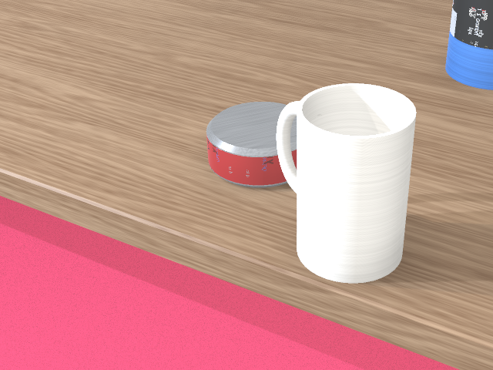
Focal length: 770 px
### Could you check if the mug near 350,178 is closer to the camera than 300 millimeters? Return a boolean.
False

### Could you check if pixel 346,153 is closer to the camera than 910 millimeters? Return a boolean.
True

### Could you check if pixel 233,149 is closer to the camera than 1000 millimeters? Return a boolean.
True

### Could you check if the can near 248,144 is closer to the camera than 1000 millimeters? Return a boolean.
True

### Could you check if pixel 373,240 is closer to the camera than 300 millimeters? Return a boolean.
False

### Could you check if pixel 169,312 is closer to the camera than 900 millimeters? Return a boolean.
False

